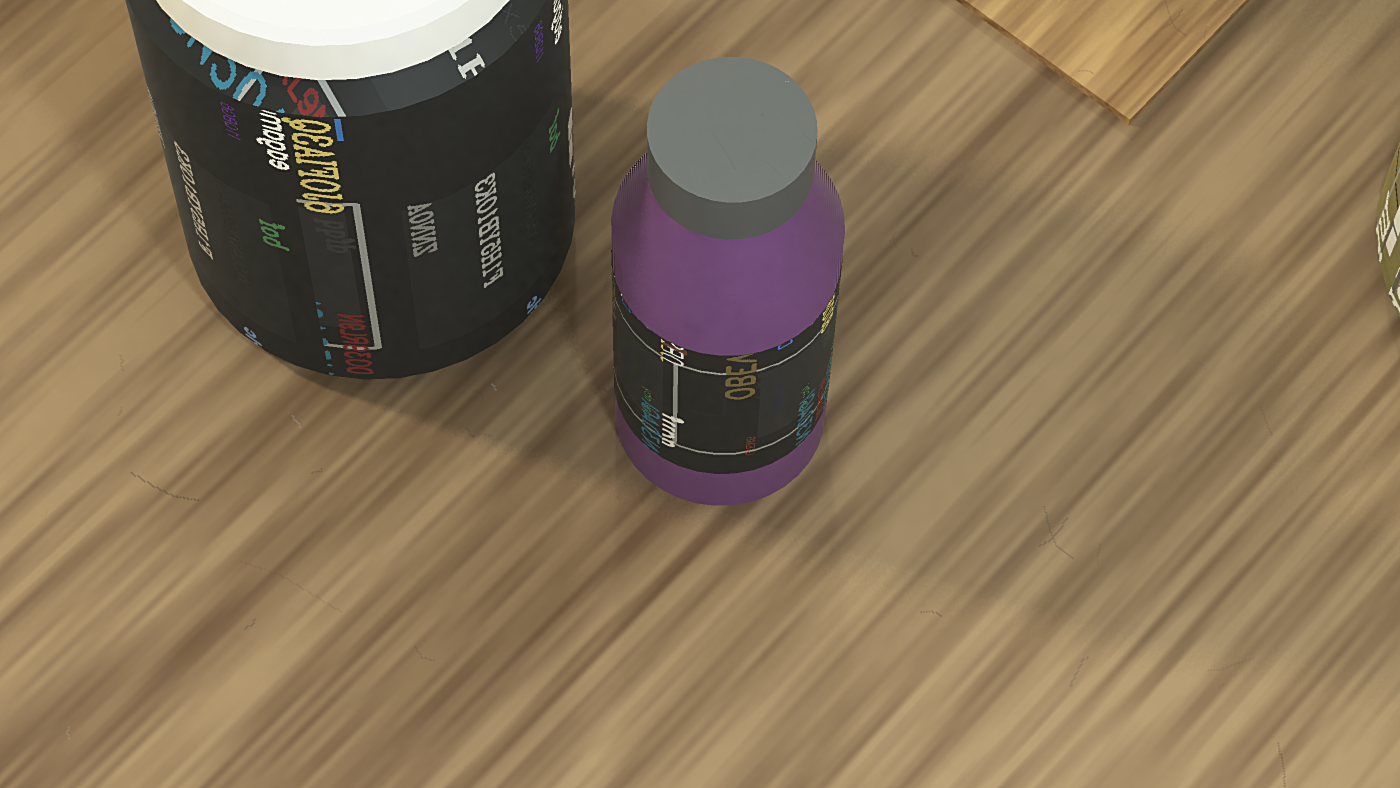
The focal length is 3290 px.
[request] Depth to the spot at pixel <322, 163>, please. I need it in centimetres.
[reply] 59.5
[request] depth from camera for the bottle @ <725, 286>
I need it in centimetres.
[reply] 59.1
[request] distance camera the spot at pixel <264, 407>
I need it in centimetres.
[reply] 67.4
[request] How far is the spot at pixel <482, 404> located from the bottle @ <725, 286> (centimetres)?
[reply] 10.0
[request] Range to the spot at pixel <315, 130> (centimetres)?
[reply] 58.5
